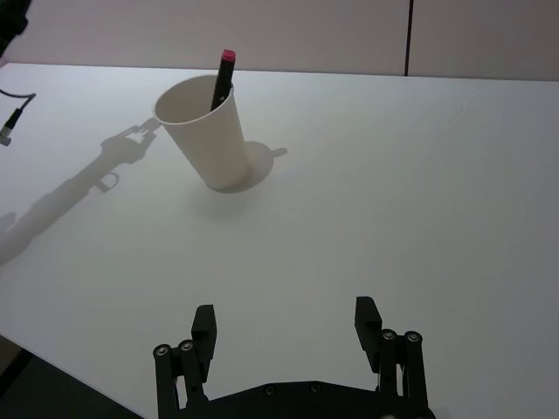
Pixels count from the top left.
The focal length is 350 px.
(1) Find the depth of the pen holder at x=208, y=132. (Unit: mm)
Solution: 349
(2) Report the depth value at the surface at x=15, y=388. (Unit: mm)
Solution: 1089
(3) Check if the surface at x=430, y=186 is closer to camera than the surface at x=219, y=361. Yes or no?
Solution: No
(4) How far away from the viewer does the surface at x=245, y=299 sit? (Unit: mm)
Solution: 333
